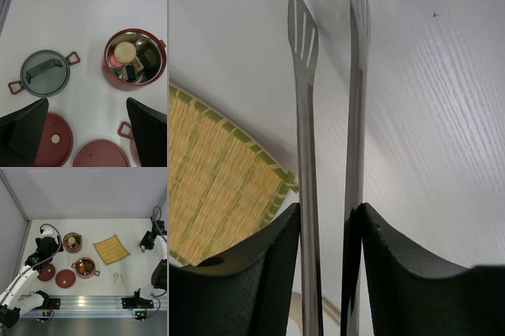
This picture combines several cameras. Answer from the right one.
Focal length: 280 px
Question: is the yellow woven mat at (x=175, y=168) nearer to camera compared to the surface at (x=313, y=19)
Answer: no

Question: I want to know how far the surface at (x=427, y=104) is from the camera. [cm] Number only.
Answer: 23.5

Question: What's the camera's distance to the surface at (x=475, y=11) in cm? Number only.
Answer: 20.5

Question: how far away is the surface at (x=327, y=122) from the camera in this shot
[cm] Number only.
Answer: 25.7

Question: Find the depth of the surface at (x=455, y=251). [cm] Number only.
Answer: 28.8

